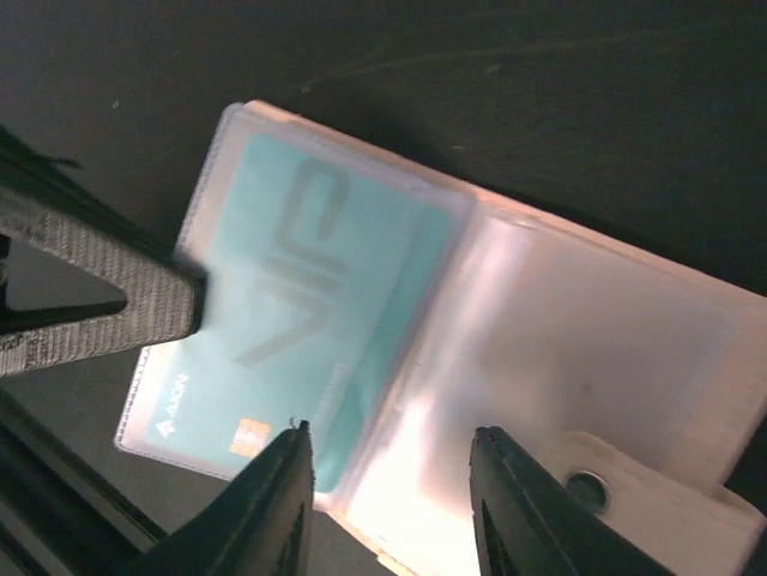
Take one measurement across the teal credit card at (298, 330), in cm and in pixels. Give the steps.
Real size ≈ 5.3 cm
Opposite edges: (209, 294), (394, 369)
Size in the image = sqrt((394 - 209)^2 + (369 - 294)^2) = 200 px
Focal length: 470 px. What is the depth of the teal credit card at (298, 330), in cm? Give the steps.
Depth = focal length * real size / size in the image = 470 * 5.3 / 200 = 12.5 cm
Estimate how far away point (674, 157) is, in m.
0.109
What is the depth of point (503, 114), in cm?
12.4
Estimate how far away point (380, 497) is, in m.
0.130
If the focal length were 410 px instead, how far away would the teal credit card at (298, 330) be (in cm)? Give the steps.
Depth = focal length * real size / size in the image = 410 * 5.3 / 200 = 10.9 cm
